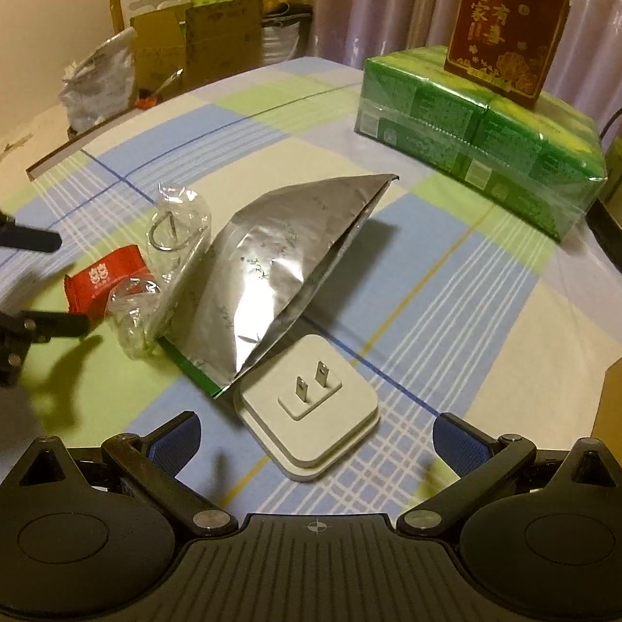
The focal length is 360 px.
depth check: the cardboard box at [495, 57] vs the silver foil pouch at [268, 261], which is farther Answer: The cardboard box.
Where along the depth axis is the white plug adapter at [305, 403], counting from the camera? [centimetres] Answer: 16.4 centimetres.
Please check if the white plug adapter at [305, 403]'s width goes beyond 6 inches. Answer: No.
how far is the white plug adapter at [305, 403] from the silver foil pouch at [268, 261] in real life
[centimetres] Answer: 7.5 centimetres.
